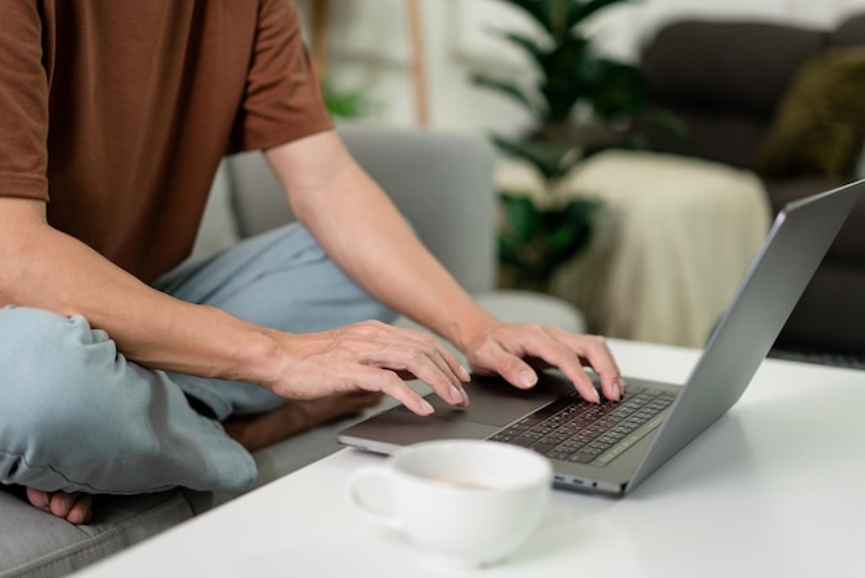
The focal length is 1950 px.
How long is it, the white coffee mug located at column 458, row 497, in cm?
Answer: It measures roughly 11.6 centimetres.
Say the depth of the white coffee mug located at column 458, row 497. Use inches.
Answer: Depth: 44.6 inches.
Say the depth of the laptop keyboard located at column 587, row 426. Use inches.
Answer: I'd estimate 54.1 inches.
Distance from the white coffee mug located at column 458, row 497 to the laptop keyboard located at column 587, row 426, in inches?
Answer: 10.3 inches or so.
